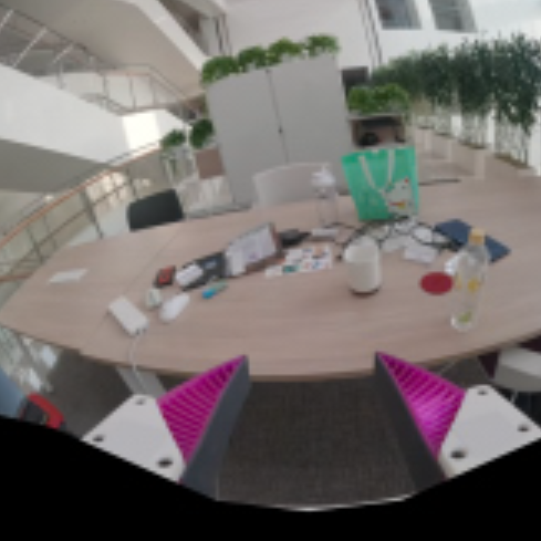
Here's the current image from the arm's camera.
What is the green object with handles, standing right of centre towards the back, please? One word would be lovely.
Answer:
Bag
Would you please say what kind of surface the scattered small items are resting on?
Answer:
A wooden table
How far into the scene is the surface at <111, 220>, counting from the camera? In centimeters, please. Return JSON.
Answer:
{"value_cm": 404}
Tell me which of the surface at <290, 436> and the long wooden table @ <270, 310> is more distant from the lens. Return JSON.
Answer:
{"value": "surface at <290, 436>"}
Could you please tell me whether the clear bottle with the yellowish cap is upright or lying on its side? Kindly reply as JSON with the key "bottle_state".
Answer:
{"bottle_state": "upright"}
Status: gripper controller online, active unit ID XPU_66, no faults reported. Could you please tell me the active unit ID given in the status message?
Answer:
XPU_66
